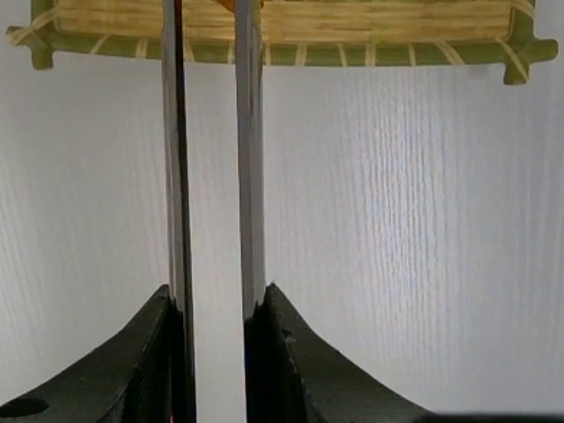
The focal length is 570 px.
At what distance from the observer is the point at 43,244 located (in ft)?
0.92

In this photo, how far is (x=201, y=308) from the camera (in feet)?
0.94

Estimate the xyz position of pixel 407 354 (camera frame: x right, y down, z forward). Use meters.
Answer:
(0.064, 0.073, 0.295)

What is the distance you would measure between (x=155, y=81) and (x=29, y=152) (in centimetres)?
7.2

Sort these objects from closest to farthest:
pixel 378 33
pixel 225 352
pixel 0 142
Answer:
1. pixel 378 33
2. pixel 0 142
3. pixel 225 352

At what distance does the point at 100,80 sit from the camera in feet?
0.85

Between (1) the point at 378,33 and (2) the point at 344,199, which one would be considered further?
(2) the point at 344,199

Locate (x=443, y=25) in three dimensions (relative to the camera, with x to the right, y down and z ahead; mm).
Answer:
(67, -77, 241)

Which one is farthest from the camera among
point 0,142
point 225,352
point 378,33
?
point 225,352

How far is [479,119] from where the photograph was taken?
0.27 meters

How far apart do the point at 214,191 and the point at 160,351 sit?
0.18 metres

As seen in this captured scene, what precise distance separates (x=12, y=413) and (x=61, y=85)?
0.23 meters

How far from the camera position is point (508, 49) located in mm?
232

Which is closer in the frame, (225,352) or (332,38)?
(332,38)

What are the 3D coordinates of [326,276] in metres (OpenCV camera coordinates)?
(0.022, 0.032, 0.284)

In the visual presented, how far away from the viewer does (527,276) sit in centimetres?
28.4

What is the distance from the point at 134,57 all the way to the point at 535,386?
0.26 m

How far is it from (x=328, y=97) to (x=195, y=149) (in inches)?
2.61

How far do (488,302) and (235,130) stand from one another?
0.15 m

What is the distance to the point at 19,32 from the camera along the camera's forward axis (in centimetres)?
22.4

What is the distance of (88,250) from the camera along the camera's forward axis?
280 millimetres

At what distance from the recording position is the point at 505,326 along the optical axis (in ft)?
0.95

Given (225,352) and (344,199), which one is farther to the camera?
(225,352)
